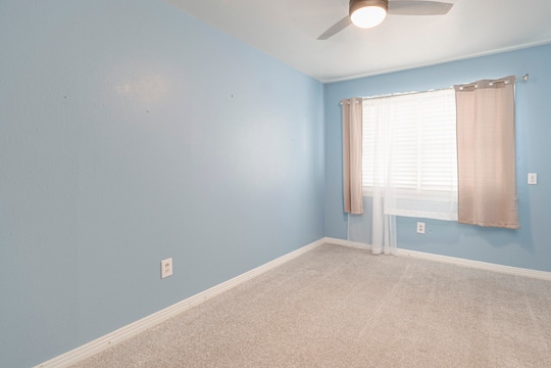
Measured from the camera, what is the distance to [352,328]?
6.82 feet

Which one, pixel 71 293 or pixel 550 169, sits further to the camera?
pixel 550 169

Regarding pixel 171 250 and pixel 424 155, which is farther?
pixel 424 155

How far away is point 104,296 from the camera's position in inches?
76.3

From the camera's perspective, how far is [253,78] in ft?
9.79

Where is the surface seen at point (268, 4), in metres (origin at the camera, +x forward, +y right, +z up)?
(2.15, -0.05, 1.34)

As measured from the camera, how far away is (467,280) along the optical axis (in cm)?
286

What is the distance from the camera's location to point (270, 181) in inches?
129

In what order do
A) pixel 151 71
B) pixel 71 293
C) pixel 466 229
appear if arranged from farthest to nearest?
1. pixel 466 229
2. pixel 151 71
3. pixel 71 293

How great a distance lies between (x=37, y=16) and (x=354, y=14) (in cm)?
177

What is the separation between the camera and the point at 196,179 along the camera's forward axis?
2.46 m

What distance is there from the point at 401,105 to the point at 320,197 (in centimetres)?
161

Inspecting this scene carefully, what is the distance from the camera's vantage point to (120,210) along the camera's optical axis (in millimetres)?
1988

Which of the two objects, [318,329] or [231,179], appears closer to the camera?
[318,329]

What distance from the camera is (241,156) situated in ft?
9.44

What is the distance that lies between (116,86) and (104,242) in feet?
3.25

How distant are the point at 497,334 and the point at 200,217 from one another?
7.54 ft

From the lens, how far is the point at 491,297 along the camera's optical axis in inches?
97.7

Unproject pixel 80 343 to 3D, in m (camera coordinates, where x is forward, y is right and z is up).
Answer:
(1.83, -1.13, -0.92)

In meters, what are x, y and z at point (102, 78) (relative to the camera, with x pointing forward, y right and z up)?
(1.86, -1.06, 0.65)

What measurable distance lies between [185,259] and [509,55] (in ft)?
12.2

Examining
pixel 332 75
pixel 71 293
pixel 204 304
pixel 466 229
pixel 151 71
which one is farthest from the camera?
pixel 332 75

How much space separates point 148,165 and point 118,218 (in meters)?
0.40
